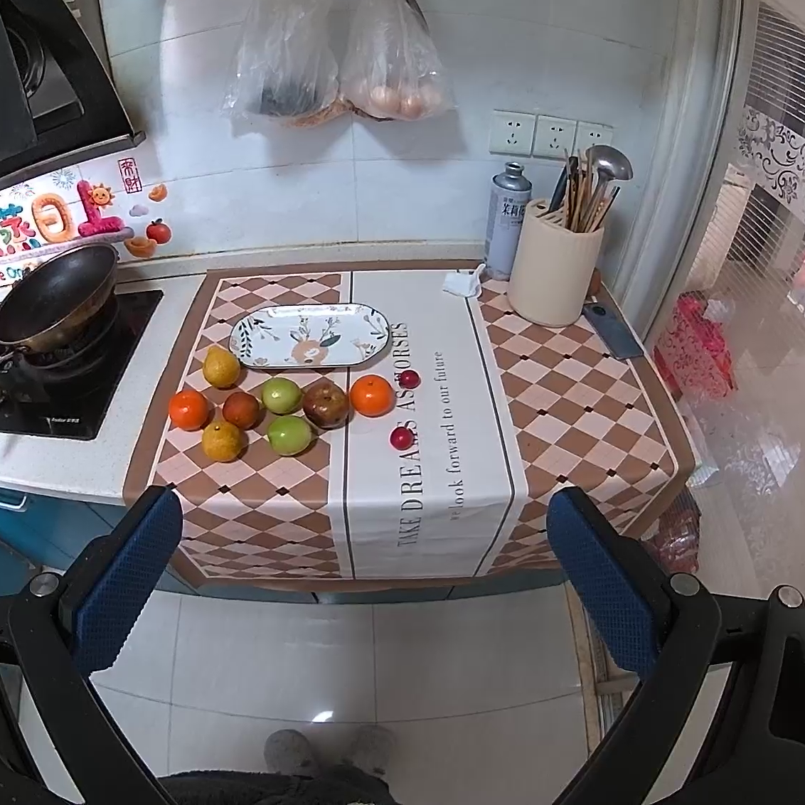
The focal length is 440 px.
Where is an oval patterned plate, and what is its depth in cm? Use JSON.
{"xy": [309, 334], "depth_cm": 77.3}
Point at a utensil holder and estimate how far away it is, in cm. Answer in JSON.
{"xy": [554, 264], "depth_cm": 68.4}
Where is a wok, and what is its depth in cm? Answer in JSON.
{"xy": [52, 302], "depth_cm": 78.0}
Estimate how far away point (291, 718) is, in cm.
89.2
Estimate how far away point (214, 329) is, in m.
0.81
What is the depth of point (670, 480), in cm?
55.6
